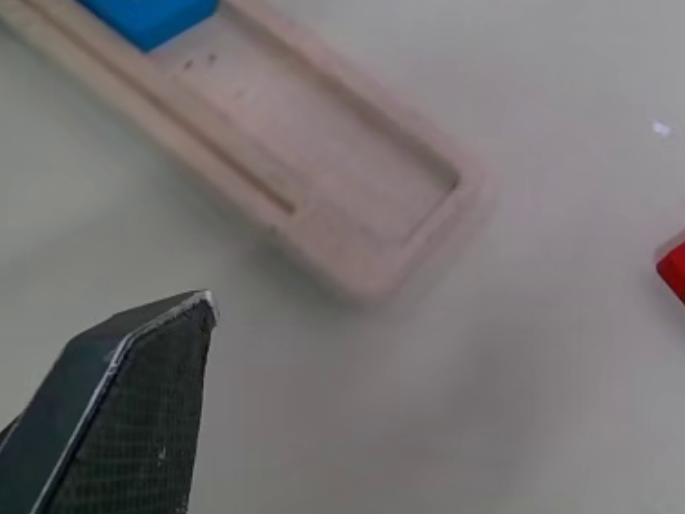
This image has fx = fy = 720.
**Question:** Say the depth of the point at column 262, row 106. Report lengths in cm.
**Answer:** That's 20.6 cm.

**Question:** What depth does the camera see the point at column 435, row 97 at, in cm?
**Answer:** 21.2 cm.

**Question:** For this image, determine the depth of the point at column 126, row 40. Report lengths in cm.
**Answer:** Depth: 21.0 cm.

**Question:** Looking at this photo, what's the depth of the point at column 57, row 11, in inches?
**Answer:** Close to 8.2 in.

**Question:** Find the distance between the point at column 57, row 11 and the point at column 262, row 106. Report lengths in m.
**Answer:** Roughly 0.064 m in a straight line.

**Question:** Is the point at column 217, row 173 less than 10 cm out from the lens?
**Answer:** No

